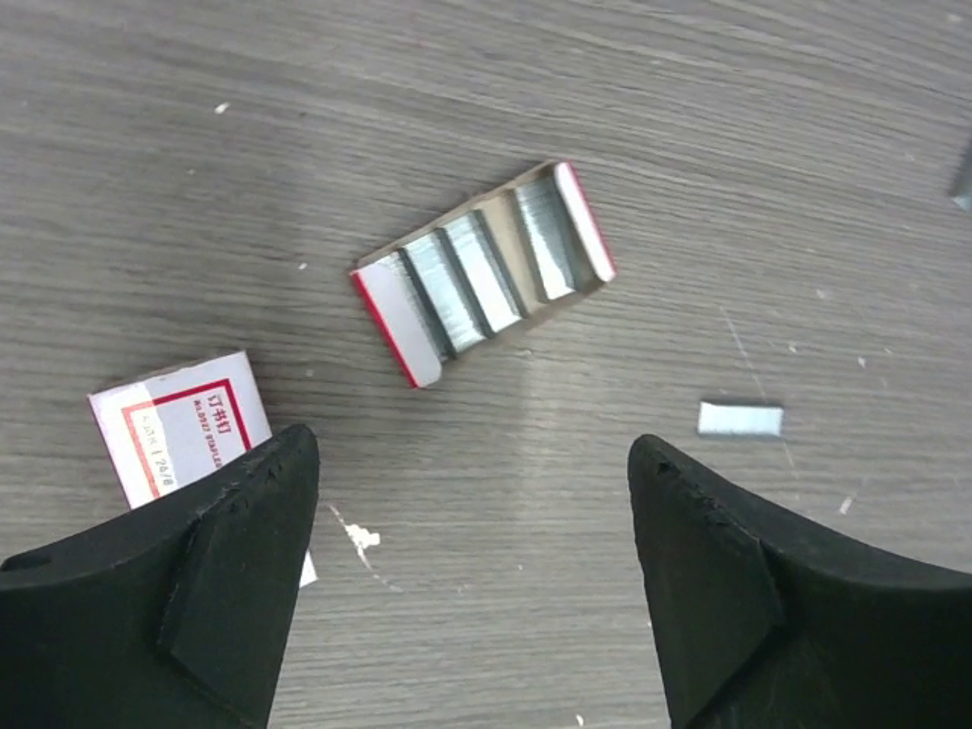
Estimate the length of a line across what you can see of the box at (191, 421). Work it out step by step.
Real size: about 3.8 cm
Edge pixels: (110, 452), (258, 397)
Size in pixels = sqrt((258 - 110)^2 + (452 - 397)^2) = 158 px
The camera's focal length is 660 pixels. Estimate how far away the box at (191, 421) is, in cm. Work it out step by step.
Depth = focal length * real size / size in pixels = 660 * 3.8 / 158 = 15.9 cm
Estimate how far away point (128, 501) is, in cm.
16.6
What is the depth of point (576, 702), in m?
0.232
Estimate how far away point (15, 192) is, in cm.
15.9
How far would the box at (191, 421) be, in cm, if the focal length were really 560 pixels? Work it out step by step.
Depth = focal length * real size / size in pixels = 560 * 3.8 / 158 = 13.5 cm
